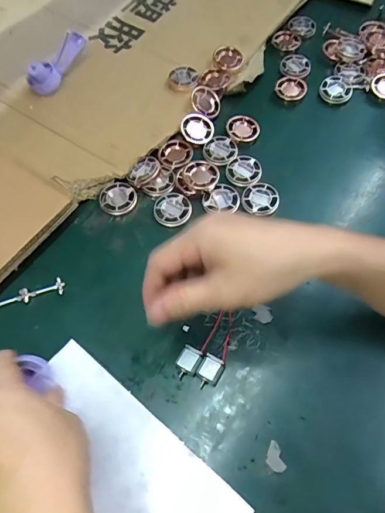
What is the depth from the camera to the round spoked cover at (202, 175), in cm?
42.7
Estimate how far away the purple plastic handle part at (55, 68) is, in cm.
49.3
